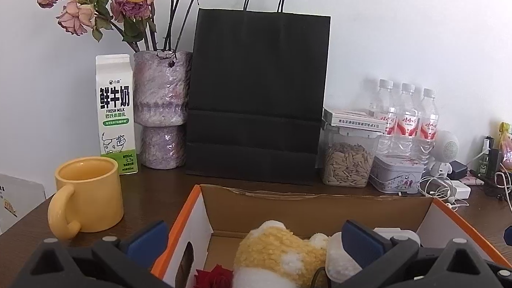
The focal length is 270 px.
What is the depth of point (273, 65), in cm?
47.8
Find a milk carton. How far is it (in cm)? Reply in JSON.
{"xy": [114, 77], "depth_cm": 43.7}
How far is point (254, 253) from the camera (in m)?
0.202
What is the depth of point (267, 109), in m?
0.499
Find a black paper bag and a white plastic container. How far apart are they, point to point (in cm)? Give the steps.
Black paper bag: at (258, 75), depth ≈ 48.5 cm
White plastic container: at (393, 173), depth ≈ 49.9 cm
Gap across the image ≈ 33.1 cm
Depth gap = 49.9 - 48.5 = 1.4 cm
Total distance = sqrt(gap across the image^2 + depth gap^2) = sqrt(33.1^2 + 1.4^2) = 33.1 cm
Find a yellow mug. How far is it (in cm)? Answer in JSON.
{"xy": [88, 203], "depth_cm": 29.3}
